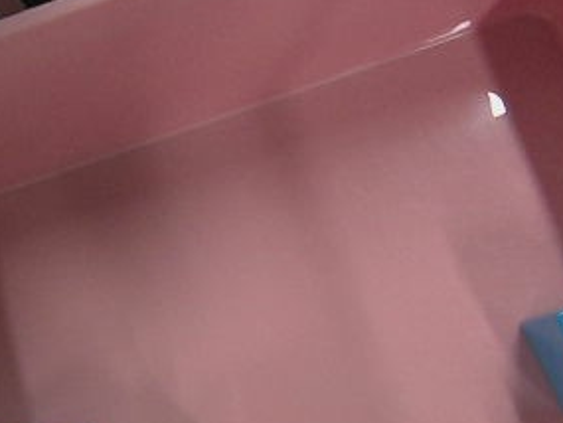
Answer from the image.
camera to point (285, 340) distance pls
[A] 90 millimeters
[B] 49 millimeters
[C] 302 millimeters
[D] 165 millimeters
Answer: [C] 302 millimeters
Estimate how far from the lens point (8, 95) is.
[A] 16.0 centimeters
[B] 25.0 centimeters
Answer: [B] 25.0 centimeters
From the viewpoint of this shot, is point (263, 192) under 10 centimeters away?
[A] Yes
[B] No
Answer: [B] No
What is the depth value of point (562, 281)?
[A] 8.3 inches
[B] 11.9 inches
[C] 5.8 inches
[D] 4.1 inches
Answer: [B] 11.9 inches
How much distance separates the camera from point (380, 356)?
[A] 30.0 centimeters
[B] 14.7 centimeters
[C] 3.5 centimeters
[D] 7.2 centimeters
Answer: [A] 30.0 centimeters
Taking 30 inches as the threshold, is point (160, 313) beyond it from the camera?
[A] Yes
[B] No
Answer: [B] No
